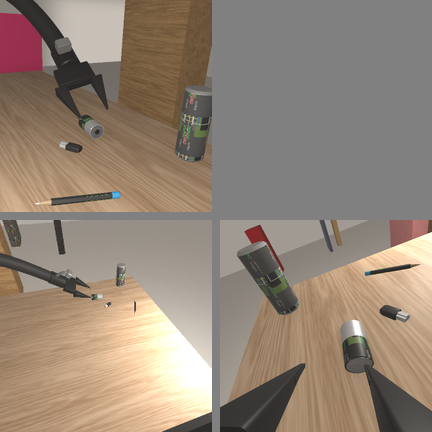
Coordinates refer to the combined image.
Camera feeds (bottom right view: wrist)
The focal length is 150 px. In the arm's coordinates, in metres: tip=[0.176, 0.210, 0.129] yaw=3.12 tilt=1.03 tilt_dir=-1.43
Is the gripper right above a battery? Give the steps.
Battery: at (355, 347)
Spot straight below the gripper: (342, 379)
Error right in the image ≈ 0.024 m
Error up in the image ≈ 0.019 m
Image right, in the arm's axes = (cos(yaw), sin(yaw)) = (cos(3.12), sin(3.12)) = (-1.000, 0.022)
Image up, in the arm's axes = (-sin(yaw), cos(yaw)) = (-0.022, -1.000)
Move = error right × image right + error up × image up = 0.024 × (-1.000, 0.022) + 0.019 × (-0.022, -1.000) = (-0.024, -0.018) m
Goal = tip + move = (0.176, 0.210) + (-0.024, -0.018) = (0.152, 0.192) m
Distance to move = √((-0.024)² + (-0.018)²) = 0.030 m
Lined up (within 0.02 m)? 0.030 ≥ 0.02, so no
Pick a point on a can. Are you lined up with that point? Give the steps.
Can: at (269, 276)
Spot straight below the gripper: (342, 379)
Error right in the image ≈ -0.113 m
Error up in the image ≈ 0.162 m
Image right, in the arm's axes = (cos(yaw), sin(yaw)) = (cos(3.12), sin(3.12)) = (-1.000, 0.022)
Image up, in the arm's axes = (-sin(yaw), cos(yaw)) = (-0.022, -1.000)
Move = error right × image right + error up × image up = -0.113 × (-1.000, 0.022) + 0.162 × (-0.022, -1.000) = (0.109, -0.164) m
Goal = tip + move = (0.176, 0.210) + (0.109, -0.164) = (0.285, 0.046) m
Distance to move = √(0.109² + (-0.164)²) = 0.197 m
Lined up (within 0.02 m)? 0.197 ≥ 0.02, so no
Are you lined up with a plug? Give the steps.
Plug: at (394, 313)
Spot straight below the gripper: (342, 379)
Error right in the image ≈ 0.080 m
Error up in the image ≈ 0.087 m
Image right, in the arm's axes = (cos(yaw), sin(yaw)) = (cos(3.12), sin(3.12)) = (-1.000, 0.022)
Image up, in the arm's axes = (-sin(yaw), cos(yaw)) = (-0.022, -1.000)
Move = error right × image right + error up × image up = 0.080 × (-1.000, 0.022) + 0.087 × (-0.022, -1.000) = (-0.082, -0.085) m
Goal = tip + move = (0.176, 0.210) + (-0.082, -0.085) = (0.094, 0.125) m
Distance to move = √((-0.082)² + (-0.085)²) = 0.118 m
Lined up (within 0.02 m)? 0.118 ≥ 0.02, so no
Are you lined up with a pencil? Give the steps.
Pencil: at (391, 269)
Spot straight below the gripper: (342, 379)
Error right in the image ≈ 0.107 m
Error up in the image ≈ 0.235 m
Image right, in the arm's axes = (cos(yaw), sin(yaw)) = (cos(3.12), sin(3.12)) = (-1.000, 0.022)
Image up, in the arm's axes = (-sin(yaw), cos(yaw)) = (-0.022, -1.000)
Move = error right × image right + error up × image up = 0.107 × (-1.000, 0.022) + 0.235 × (-0.022, -1.000) = (-0.112, -0.233) m
Goal = tip + move = (0.176, 0.210) + (-0.112, -0.233) = (0.064, -0.023) m
Distance to move = √((-0.112)² + (-0.233)²) = 0.259 m
Lined up (within 0.02 m)? 0.259 ≥ 0.02, so no
